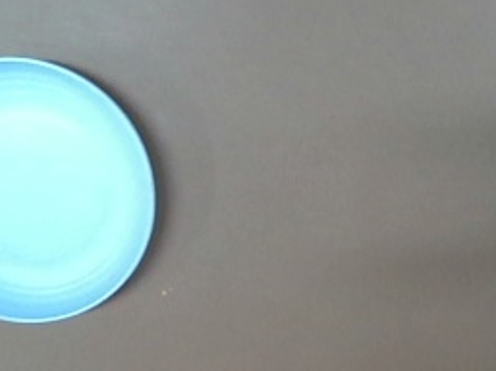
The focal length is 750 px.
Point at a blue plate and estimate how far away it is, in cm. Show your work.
Location: (18, 174)
Edges: (20, 58), (20, 321)
Apparent size = 321 − 58 = 263 px
Physical size ≈ 19.9 cm
Depth = focal length × physical size / apparent size = 750 × 19.9 / 263 = 56.7 cm
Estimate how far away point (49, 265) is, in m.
0.586
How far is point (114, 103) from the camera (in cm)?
55.3
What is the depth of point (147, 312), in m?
0.606
